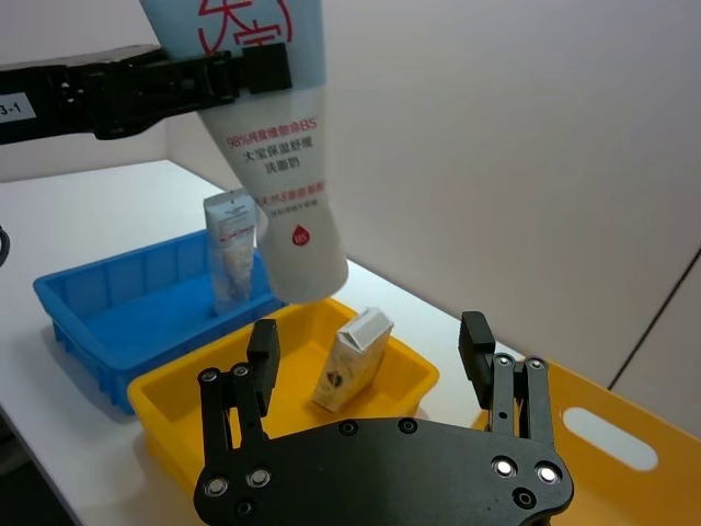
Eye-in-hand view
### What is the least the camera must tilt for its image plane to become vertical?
approx. 31 deg

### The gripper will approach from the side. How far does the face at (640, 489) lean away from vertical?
approx. 6 deg

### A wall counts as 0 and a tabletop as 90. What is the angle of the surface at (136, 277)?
approx. 2 deg

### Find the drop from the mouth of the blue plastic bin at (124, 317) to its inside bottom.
approx. 7.0 cm

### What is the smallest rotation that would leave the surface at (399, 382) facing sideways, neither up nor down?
approx. 3 deg

